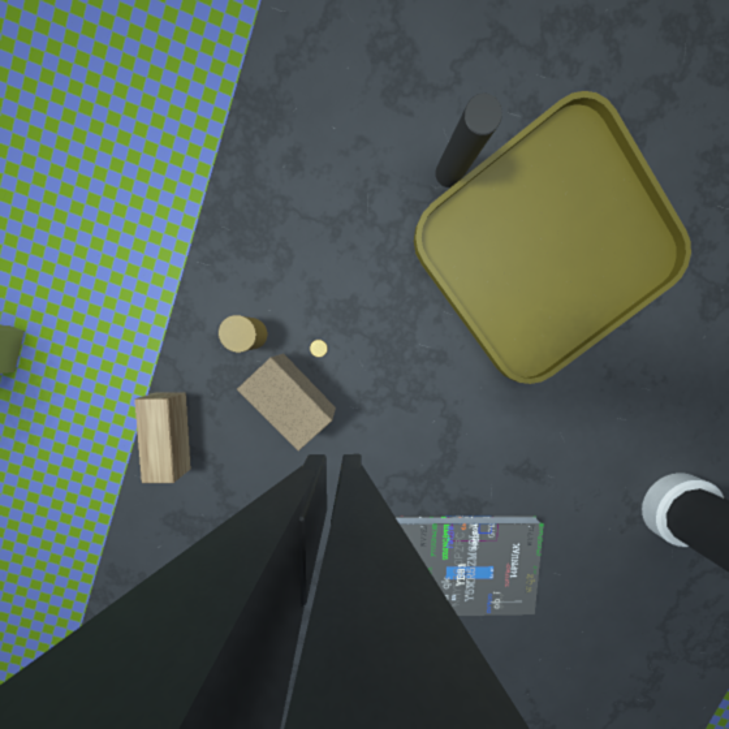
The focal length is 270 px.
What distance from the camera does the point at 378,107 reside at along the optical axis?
0.966ft

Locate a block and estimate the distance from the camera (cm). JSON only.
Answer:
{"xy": [163, 436], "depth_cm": 29.7}

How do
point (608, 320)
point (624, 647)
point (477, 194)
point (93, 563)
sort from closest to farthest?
point (477, 194) → point (608, 320) → point (624, 647) → point (93, 563)

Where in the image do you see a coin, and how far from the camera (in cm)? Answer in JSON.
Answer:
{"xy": [318, 348], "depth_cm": 32.1}

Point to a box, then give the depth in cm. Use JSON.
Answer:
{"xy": [288, 400], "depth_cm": 27.8}

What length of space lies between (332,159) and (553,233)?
26.2cm

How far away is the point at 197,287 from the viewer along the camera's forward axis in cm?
31.0

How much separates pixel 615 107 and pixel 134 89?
1540mm

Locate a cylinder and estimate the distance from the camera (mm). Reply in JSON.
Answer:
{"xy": [242, 333], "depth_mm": 281}

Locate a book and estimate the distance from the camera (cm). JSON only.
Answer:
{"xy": [481, 560], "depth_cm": 34.5}

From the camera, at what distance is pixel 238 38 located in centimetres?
101.6

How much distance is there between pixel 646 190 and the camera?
309 mm

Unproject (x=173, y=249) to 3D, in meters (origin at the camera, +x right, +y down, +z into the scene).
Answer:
(-0.763, -0.461, 1.095)

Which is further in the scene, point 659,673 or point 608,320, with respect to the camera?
point 659,673

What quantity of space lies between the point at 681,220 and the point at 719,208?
0.05 metres

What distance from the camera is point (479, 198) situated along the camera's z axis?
0.31 m

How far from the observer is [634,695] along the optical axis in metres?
0.40

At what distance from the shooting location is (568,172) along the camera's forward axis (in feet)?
1.00

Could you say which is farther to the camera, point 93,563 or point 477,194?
point 93,563

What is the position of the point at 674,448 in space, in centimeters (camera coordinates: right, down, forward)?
(39.9, 10.8, 35.1)

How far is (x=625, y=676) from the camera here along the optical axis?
1.280ft

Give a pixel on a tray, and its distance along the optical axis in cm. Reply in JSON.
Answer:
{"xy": [553, 240], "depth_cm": 31.3}

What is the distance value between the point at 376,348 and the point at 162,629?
0.991ft
